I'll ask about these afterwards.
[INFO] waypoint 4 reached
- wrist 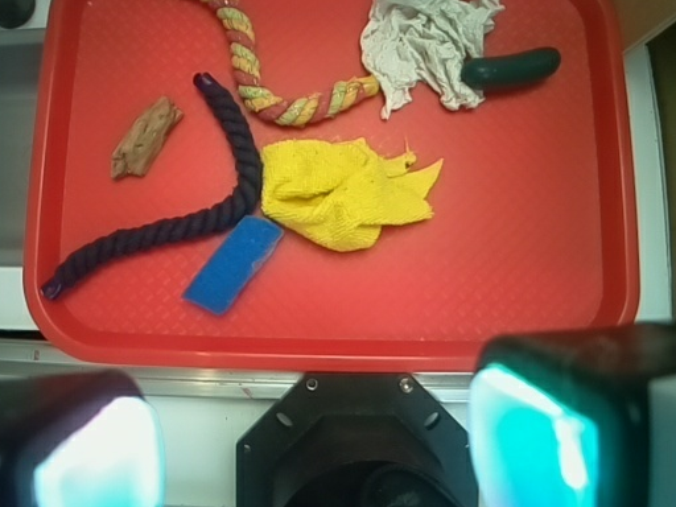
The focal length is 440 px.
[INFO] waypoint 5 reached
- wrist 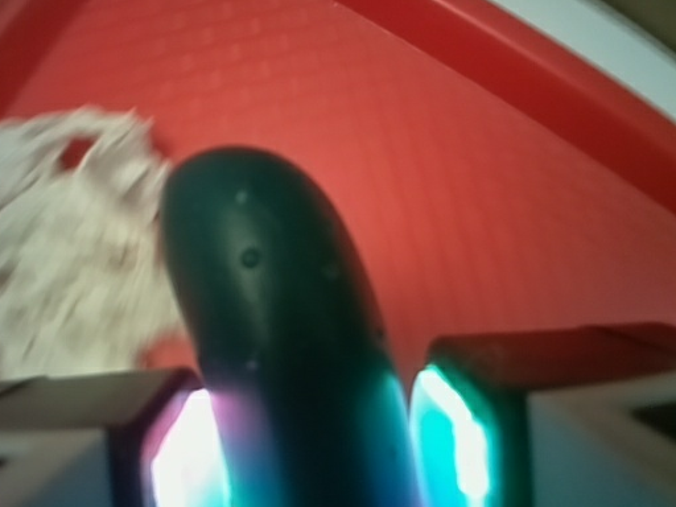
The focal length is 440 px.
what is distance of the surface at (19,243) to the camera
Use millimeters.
133 millimetres
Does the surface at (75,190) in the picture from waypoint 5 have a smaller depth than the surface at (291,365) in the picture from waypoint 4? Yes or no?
Yes
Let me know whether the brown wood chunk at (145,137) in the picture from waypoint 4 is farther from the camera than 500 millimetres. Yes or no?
No
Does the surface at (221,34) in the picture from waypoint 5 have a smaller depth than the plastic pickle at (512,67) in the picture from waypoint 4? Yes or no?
Yes
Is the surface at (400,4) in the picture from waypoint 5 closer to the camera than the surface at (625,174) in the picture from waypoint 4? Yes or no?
Yes
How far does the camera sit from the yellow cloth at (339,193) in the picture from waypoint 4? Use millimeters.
289 millimetres
